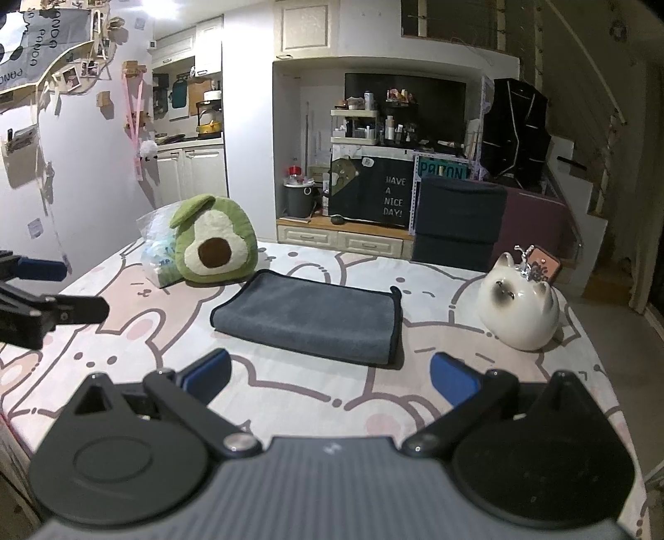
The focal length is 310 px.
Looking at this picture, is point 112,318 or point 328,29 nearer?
point 112,318

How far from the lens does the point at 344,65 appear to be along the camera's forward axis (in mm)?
1891

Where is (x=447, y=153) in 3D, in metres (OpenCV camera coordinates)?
(0.857, -0.946, 2.029)

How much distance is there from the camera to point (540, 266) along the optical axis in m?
0.449

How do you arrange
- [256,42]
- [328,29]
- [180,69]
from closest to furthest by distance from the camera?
1. [328,29]
2. [256,42]
3. [180,69]

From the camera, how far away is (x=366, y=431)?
0.338 metres

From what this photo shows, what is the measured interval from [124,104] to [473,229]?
155.6 cm

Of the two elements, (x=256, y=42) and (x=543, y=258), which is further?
(x=256, y=42)

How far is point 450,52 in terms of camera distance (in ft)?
4.717

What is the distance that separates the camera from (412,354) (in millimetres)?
454

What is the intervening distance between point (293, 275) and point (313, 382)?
0.974 ft

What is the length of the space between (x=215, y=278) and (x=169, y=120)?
307.9 cm

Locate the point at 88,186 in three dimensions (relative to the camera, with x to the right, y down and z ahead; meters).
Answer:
(-0.900, -0.353, 0.834)

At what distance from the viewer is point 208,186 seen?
7.957 feet

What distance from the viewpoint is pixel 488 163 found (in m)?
1.716

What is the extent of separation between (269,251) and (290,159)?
74.70 inches

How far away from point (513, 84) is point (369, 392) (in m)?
2.029

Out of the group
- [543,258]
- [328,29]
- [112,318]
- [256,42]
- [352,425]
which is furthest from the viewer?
[256,42]

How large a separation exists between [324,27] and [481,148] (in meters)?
1.317

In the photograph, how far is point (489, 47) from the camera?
1361mm

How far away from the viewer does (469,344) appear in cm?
47.0

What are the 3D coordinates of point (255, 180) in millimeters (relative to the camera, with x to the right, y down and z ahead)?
(-594, -793, 2274)
